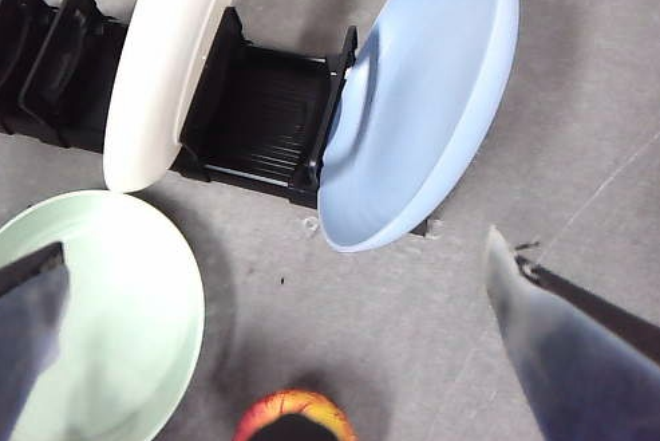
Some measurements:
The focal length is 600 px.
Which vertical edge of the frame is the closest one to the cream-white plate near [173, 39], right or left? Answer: left
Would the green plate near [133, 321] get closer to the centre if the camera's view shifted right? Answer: no
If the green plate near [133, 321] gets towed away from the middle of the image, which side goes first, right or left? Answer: left
